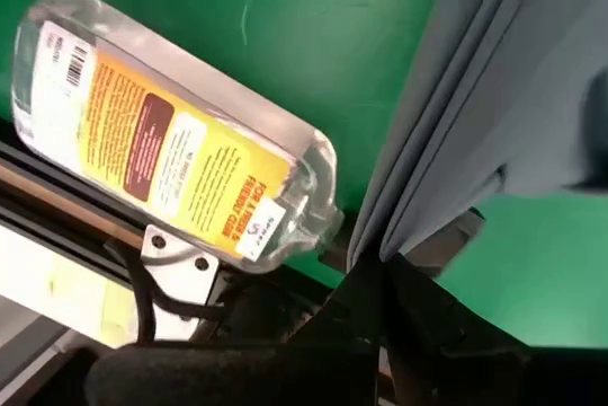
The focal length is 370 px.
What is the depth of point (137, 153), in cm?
16.7
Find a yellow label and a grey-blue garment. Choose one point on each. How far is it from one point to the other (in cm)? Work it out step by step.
Yellow label: at (182, 167), depth ≈ 16.5 cm
Grey-blue garment: at (559, 103), depth ≈ 15.4 cm
Difference across the image ≈ 16.7 cm
Depth difference = 16.5 - 15.4 = 1.1 cm
Straight-line distance = sqrt(difference across the image^2 + depth difference^2) = sqrt(16.7^2 + 1.1^2) = 16.7 cm
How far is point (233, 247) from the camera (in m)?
0.183
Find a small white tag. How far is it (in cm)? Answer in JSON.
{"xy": [268, 214], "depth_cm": 16.9}
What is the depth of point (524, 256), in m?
0.211
